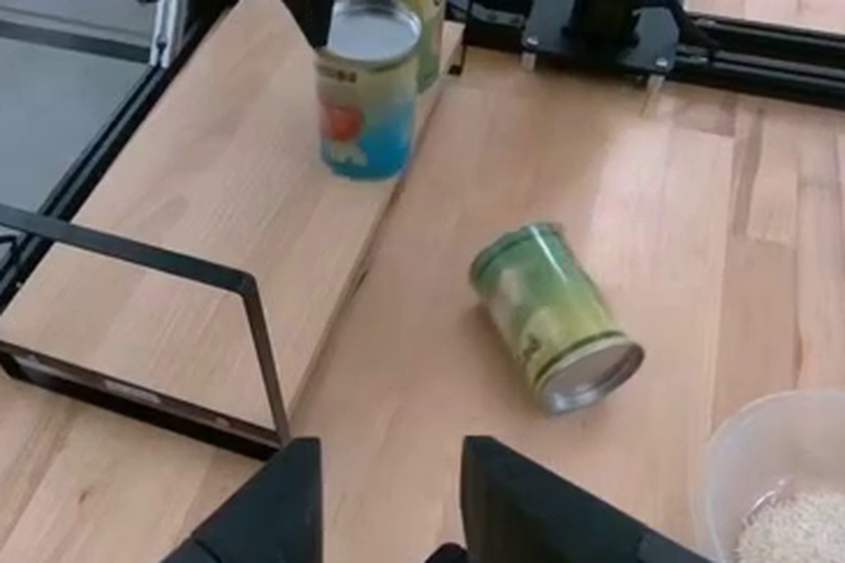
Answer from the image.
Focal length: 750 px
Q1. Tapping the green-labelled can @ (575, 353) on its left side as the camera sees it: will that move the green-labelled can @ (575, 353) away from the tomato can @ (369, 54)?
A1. Yes

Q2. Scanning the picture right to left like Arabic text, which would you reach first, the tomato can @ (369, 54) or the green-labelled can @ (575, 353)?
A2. The green-labelled can

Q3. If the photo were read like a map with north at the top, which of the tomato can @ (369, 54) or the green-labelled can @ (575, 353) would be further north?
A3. The tomato can

